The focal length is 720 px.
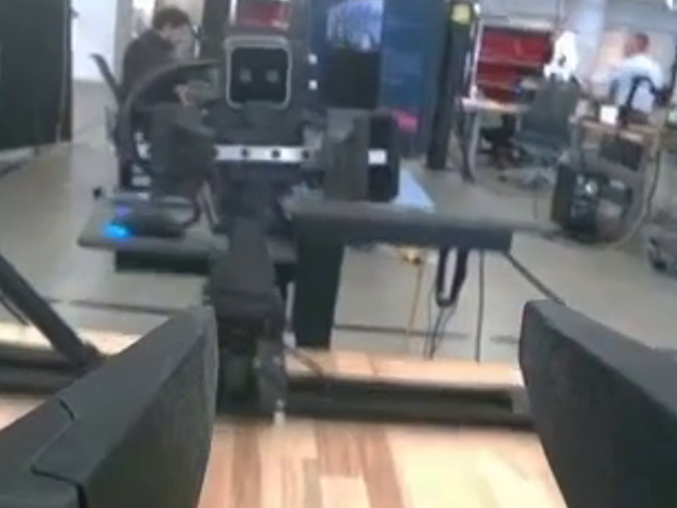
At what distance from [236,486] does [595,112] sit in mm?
5479

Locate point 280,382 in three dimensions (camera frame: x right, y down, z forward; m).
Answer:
(-0.067, 0.145, 0.825)

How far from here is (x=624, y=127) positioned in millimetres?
5608

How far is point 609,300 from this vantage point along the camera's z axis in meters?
4.220

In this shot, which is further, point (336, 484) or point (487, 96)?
point (487, 96)

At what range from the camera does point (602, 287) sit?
443.6 centimetres

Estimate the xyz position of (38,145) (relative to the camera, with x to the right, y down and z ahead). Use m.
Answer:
(-2.228, -0.807, 5.191)

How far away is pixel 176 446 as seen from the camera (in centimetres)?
8.2

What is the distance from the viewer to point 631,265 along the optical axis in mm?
5029

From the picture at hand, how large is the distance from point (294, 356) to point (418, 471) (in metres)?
0.254

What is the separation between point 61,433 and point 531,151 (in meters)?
5.892

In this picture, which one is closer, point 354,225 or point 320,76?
point 354,225

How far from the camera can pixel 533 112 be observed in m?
5.616

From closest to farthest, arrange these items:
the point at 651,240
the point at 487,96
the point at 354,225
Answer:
the point at 354,225 → the point at 651,240 → the point at 487,96

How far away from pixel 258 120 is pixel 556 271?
4.367 meters

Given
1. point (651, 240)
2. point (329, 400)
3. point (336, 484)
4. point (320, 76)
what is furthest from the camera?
point (651, 240)

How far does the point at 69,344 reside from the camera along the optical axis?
0.775m

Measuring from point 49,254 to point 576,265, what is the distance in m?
3.277

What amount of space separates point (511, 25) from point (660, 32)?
1.123 m

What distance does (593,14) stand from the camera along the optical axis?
5380 mm

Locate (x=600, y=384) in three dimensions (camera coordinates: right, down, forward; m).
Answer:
(0.030, 0.015, 0.085)

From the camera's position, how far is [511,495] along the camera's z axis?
74.4 centimetres
